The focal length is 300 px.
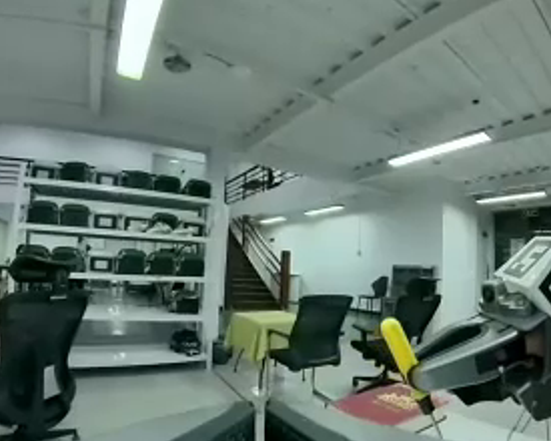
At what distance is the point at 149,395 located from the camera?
2225 millimetres

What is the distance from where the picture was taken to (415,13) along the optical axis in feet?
6.01

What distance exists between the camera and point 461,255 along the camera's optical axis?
5.01 m

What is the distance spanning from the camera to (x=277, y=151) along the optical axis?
431.7 centimetres

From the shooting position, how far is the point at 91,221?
266.1 cm

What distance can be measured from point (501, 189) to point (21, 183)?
22.197 ft

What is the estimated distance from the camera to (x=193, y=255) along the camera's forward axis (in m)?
3.16

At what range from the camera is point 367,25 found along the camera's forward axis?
201.6 centimetres

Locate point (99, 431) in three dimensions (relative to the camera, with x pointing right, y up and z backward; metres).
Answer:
(-1.184, -1.411, -1.553)

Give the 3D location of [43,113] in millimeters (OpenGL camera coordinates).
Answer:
(-2538, 1253, -2769)

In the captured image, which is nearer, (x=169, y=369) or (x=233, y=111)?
(x=169, y=369)

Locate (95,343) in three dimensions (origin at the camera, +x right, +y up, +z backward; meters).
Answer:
(-2.024, -1.360, -2.883)

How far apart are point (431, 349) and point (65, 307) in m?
1.53

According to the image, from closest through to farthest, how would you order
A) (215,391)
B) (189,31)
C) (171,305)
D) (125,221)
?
(189,31), (215,391), (125,221), (171,305)

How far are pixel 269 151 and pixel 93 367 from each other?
3491 mm

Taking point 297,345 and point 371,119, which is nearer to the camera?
point 297,345

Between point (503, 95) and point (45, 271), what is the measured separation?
3.89m

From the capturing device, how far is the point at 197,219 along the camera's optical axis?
11.200 ft

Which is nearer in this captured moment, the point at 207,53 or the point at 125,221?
the point at 207,53

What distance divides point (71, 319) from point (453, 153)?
15.719 feet

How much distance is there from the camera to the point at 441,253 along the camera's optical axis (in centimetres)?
473.8

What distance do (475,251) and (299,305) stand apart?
4786 millimetres

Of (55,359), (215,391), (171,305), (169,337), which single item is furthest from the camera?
(169,337)
